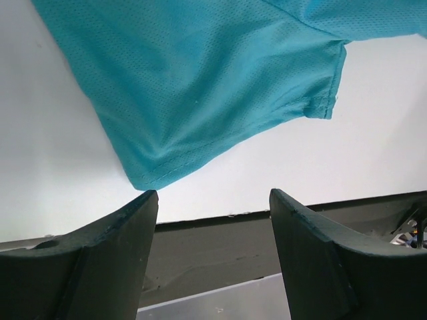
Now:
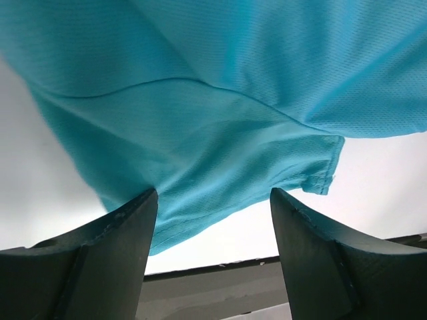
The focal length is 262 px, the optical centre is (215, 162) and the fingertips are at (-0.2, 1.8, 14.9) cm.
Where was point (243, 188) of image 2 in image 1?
[245, 110]
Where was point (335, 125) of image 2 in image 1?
[336, 22]
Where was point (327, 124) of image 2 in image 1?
[328, 21]
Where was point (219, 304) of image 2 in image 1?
[230, 265]
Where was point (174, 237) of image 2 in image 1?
[177, 170]
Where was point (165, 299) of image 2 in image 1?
[175, 256]
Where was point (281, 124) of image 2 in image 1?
[280, 22]
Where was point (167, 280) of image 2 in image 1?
[176, 232]
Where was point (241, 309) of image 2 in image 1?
[253, 272]
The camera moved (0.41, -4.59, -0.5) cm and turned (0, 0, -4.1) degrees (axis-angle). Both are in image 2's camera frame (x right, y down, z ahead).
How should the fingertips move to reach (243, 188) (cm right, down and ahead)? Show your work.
Same point in image 1: (245, 110)
Lens distortion: small
Without the rotation = (245, 110) rotated by (0, 0, 4.1) degrees = (249, 112)
Disparity in y = 112 - 188 = -76 px
Pixels from centre = 112 - 162 = -50 px
Depth = (focal length · move down - pixels from centre · move ahead) / disparity = (262 · (-4.59) - (-50) · (-0.5)) / (-76) = (-1202.58 - 25) / (-76) = -1227.58 / (-76) = 16.2 cm
Right of the camera = (x - centre x) · depth / focal length = (243 - 215) · 16.2 / 262 = 1.7 cm
Down from the camera = (y - centre y) · depth / focal length = (188 - 162) · 16.2 / 262 = 1.6 cm
Offset = (right, down, depth) - fingertips = (1.7, 1.6, 16.2) - (-0.2, 1.8, 14.9) = (1.9, -0.2, 1.3) cm
Is that point where the fingertips would close? maybe
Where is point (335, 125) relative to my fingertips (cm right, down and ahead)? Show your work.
Same point in image 1: (336, 22)
Lens distortion: small
Without the rotation = (336, 22) rotated by (0, 0, 4.1) degrees = (346, 31)
Disparity in y = 31 - 125 = -94 px
Pixels from centre = 31 - 162 = -131 px
Depth = (focal length · move down - pixels from centre · move ahead) / disparity = (262 · (-4.59) - (-131) · (-0.5)) / (-94) = (-1202.58 - 65.5) / (-94) = -1268.08 / (-94) = 13.5 cm
Right of the camera = (x - centre x) · depth / focal length = (335 - 215) · 13.5 / 262 = 6.2 cm
Down from the camera = (y - centre y) · depth / focal length = (125 - 162) · 13.5 / 262 = -1.9 cm
Offset = (right, down, depth) - fingertips = (6.2, -1.9, 13.5) - (-0.2, 1.8, 14.9) = (6.4, -3.7, -1.4) cm
Is that point where the fingertips would close? no
